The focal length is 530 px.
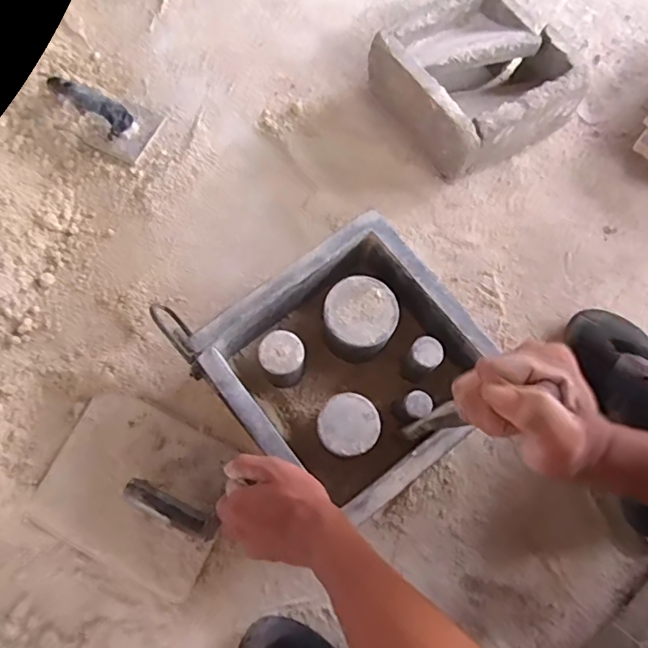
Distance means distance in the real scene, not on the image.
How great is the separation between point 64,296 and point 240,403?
0.31m

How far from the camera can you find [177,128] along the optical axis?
2.409 feet

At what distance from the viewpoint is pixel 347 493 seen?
53.8cm

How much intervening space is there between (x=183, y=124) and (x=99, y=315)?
29.2 cm

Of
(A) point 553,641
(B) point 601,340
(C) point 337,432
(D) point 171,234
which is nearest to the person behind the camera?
(C) point 337,432

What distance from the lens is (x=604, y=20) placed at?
79.2cm

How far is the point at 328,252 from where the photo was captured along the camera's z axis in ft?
1.80

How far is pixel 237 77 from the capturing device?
749 millimetres

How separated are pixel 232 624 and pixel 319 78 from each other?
27.52 inches

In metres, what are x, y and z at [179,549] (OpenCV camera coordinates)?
(-0.158, 0.247, 0.579)

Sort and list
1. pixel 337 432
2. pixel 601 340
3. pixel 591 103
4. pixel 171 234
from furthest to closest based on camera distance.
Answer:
pixel 591 103, pixel 171 234, pixel 601 340, pixel 337 432

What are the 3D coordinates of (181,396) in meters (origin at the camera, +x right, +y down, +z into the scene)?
(-0.169, 0.086, 0.626)

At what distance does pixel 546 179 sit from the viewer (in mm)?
720

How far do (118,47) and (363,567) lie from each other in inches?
31.05

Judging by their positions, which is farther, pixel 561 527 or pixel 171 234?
pixel 171 234

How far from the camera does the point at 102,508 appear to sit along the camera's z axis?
587 mm

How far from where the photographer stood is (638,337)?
632 mm

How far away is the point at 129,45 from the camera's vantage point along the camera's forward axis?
0.79m

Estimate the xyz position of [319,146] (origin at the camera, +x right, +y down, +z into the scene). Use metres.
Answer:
(-0.006, -0.242, 0.719)

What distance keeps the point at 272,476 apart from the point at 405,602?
162 millimetres

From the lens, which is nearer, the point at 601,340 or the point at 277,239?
the point at 601,340

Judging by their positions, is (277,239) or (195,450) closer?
(195,450)

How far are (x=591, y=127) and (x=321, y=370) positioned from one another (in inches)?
21.01
